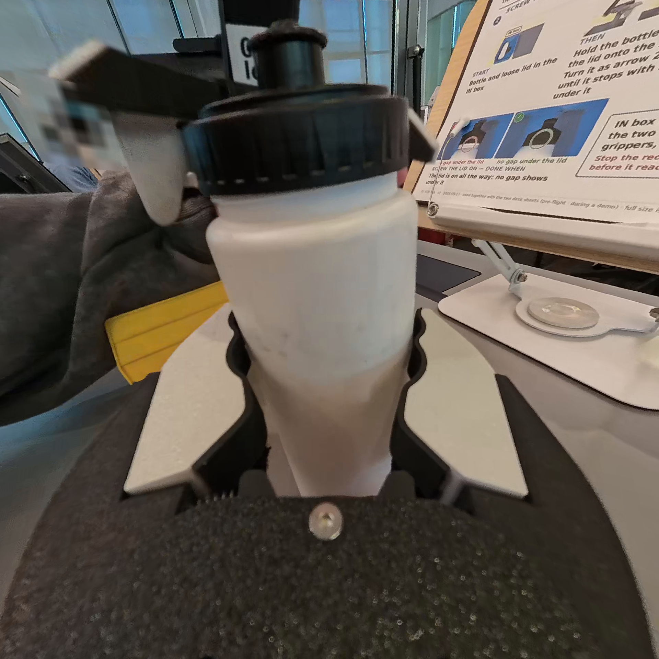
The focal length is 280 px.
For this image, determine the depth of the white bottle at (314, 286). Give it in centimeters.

around 7.4 centimeters

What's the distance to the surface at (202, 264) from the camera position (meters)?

around 0.254 meters

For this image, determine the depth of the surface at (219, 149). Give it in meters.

around 0.063 meters

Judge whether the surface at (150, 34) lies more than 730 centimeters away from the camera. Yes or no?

no

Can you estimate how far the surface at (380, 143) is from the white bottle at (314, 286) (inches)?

around 1.5 inches

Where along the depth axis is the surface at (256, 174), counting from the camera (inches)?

around 2.5 inches

